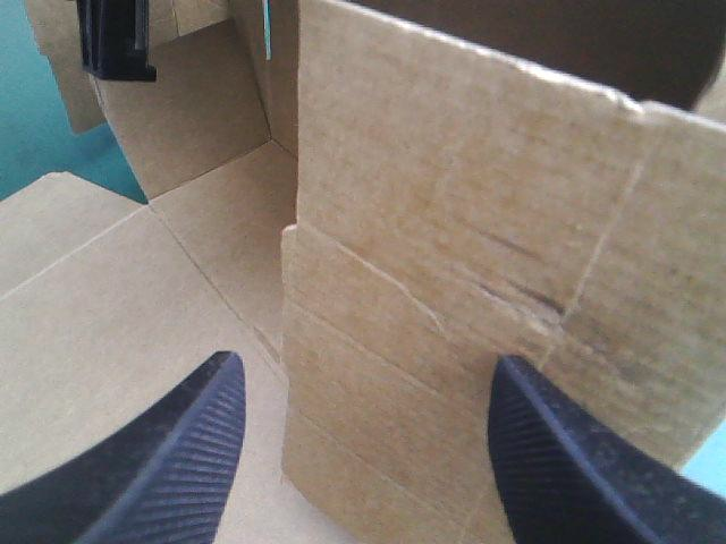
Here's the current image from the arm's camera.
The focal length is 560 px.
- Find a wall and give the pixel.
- (454, 227)
